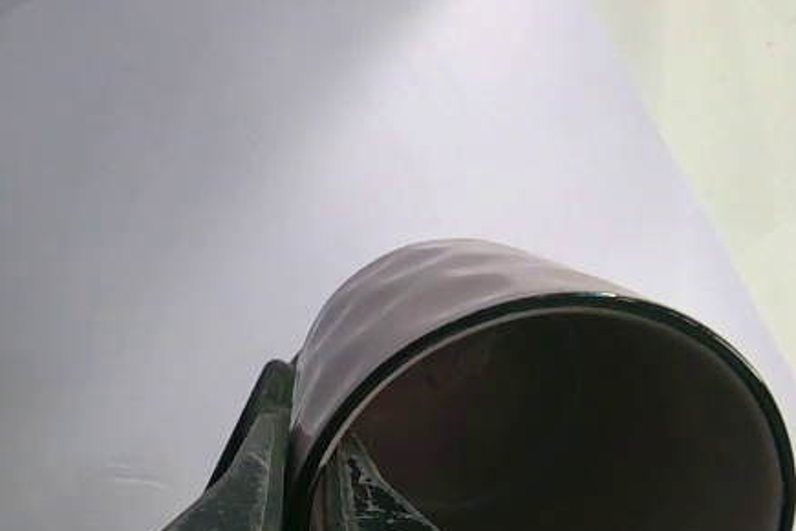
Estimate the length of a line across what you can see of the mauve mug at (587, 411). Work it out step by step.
True span: about 8.5 cm
Endpoints: (292, 431), (772, 400)
Span in pixels = sqrt((772 - 292)^2 + (431 - 400)^2) = 481 px
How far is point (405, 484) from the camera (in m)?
0.20
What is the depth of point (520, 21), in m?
0.75
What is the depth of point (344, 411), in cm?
11.8
